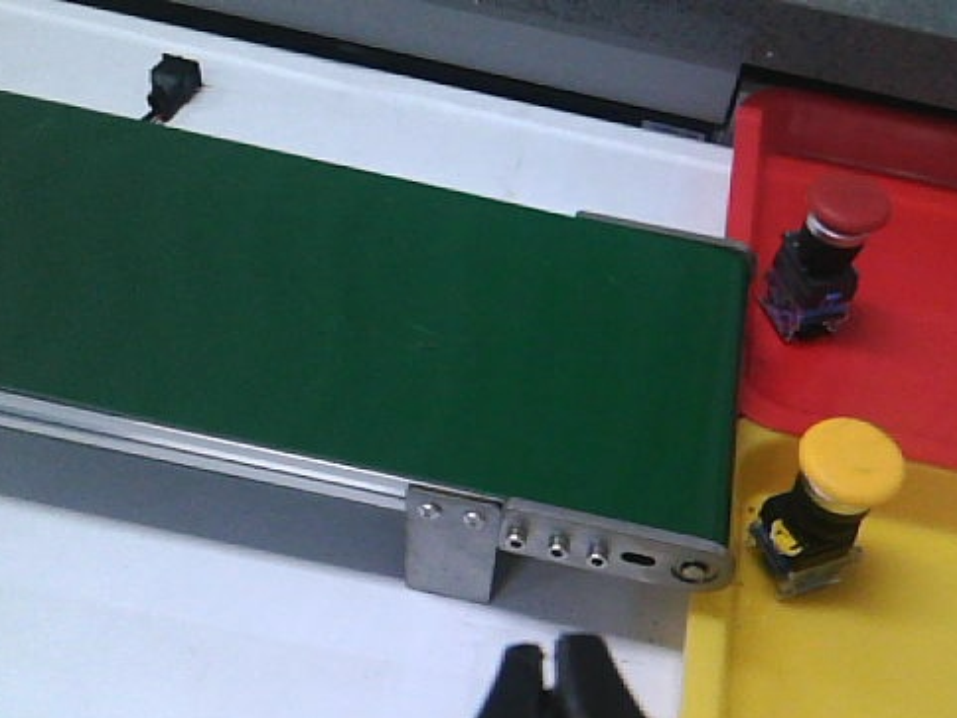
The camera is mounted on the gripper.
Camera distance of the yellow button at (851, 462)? 34.3 cm.
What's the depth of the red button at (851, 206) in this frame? 42.8 cm.
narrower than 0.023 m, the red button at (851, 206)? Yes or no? No.
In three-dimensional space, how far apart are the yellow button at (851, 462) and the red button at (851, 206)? 14.2 cm.
